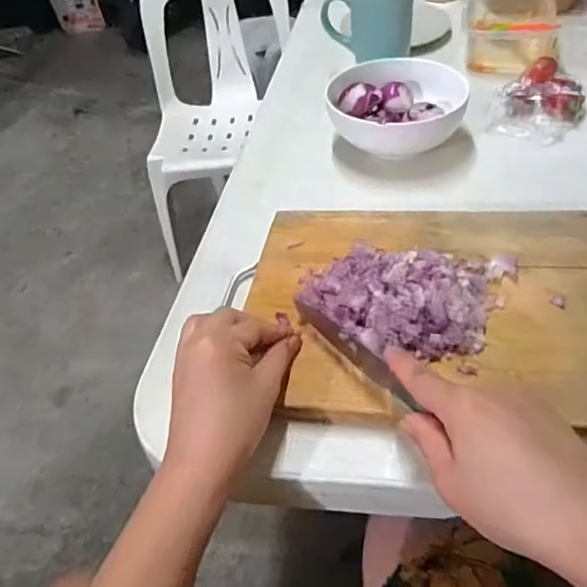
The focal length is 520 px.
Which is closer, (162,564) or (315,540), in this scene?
(162,564)

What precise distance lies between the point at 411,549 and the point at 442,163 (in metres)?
0.41

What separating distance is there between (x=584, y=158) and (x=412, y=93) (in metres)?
0.23

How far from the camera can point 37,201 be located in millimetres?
1823

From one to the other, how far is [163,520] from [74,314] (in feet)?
4.04

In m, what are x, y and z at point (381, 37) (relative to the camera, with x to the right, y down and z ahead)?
(0.124, -0.359, 0.662)

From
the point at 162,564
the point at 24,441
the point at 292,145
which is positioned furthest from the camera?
the point at 24,441

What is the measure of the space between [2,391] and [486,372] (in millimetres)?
1303

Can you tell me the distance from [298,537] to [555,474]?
915mm

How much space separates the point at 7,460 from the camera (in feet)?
4.15

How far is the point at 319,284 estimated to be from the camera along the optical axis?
463 millimetres

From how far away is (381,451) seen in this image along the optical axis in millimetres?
393

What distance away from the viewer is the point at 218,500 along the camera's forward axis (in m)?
0.35

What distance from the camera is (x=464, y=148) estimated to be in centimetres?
60.7

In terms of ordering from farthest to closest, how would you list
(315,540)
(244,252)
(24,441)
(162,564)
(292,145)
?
(24,441) > (315,540) > (292,145) > (244,252) > (162,564)

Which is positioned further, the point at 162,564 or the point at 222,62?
the point at 222,62

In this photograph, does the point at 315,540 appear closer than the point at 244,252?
No

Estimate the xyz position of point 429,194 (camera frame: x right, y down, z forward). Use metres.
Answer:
(0.156, -0.117, 0.570)

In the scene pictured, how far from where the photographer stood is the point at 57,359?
4.586ft

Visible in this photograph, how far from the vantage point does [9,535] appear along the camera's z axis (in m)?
1.17

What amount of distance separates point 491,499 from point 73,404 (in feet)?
4.04

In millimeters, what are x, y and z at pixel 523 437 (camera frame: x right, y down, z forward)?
(117, 68, 272)

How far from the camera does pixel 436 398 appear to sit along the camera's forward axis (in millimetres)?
311
